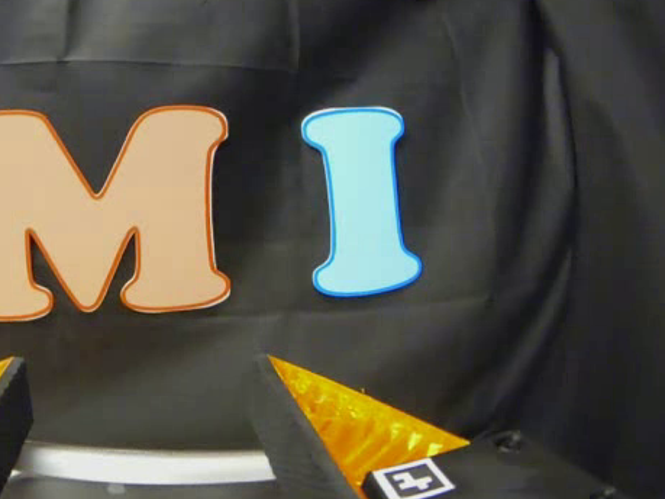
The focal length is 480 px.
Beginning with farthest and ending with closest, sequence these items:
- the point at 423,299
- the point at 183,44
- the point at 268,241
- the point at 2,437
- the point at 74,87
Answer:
the point at 423,299 → the point at 268,241 → the point at 183,44 → the point at 74,87 → the point at 2,437

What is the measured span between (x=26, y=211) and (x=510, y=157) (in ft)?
2.399

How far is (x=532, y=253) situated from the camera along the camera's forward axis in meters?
0.751

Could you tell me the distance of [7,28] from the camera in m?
0.406

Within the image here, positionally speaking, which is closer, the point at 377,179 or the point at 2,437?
the point at 2,437

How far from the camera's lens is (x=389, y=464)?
9.8 cm

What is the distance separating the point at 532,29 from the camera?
0.773m

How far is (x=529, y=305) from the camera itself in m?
0.762

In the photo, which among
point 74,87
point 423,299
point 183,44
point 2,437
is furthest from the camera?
point 423,299

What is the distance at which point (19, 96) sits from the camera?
0.423 m

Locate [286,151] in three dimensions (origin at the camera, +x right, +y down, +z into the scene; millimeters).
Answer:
(-61, -149, 613)

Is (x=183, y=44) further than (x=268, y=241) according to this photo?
No

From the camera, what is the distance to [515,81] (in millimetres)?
746

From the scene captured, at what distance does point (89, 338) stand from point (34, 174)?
0.253 m

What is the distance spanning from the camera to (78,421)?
0.544m

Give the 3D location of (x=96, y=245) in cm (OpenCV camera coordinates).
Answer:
(-27.8, 0.1, 50.0)

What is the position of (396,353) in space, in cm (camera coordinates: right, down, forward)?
(10.6, 17.7, 68.9)

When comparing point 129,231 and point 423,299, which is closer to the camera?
point 129,231

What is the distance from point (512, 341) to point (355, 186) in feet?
1.411

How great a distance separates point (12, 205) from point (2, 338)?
0.693 ft

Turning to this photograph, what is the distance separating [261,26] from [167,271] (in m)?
0.398

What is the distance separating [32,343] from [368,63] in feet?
2.175

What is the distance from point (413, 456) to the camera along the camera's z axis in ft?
0.337
